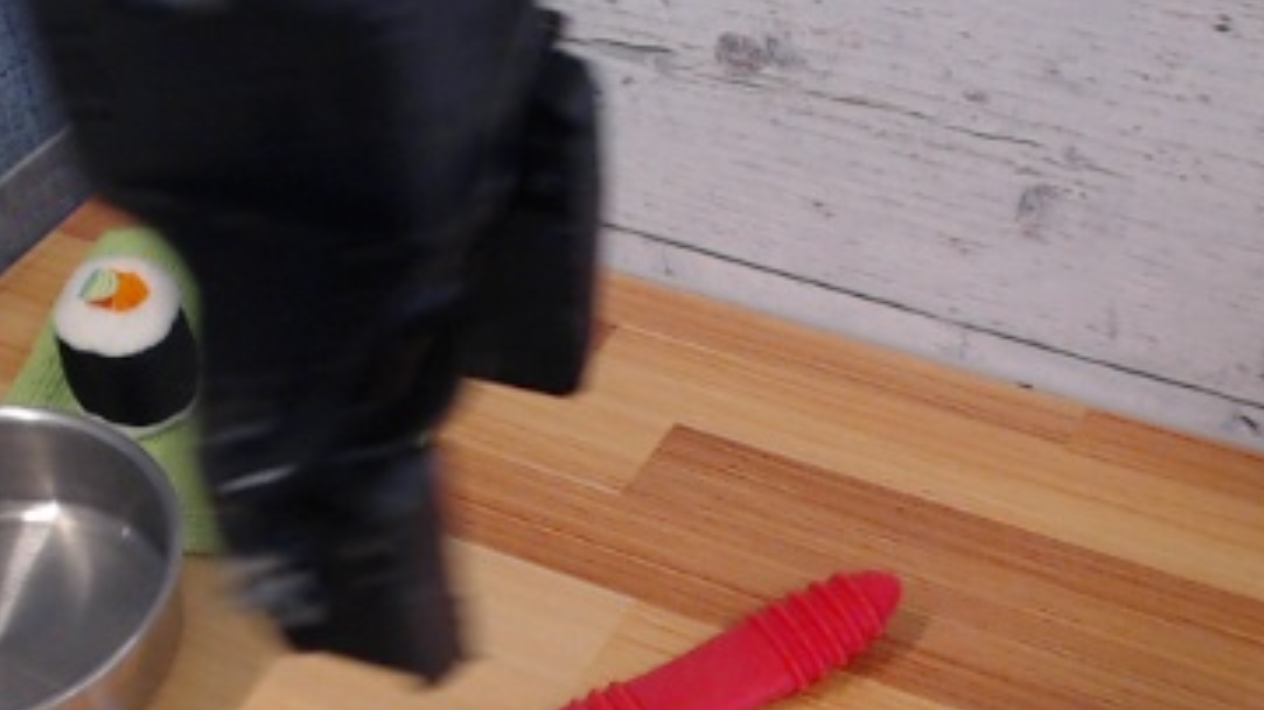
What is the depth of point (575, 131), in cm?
28.1
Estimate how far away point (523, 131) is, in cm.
28.4
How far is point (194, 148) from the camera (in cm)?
24.2
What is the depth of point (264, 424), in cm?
23.0
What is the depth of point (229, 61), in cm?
22.9
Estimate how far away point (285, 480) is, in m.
0.229
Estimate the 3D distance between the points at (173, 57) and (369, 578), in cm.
6.4
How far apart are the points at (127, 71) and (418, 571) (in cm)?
6.5
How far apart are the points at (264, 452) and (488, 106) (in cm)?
5.3
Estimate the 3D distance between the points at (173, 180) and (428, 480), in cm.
4.6
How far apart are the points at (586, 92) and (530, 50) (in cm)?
0.9
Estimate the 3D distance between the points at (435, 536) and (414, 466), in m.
0.013
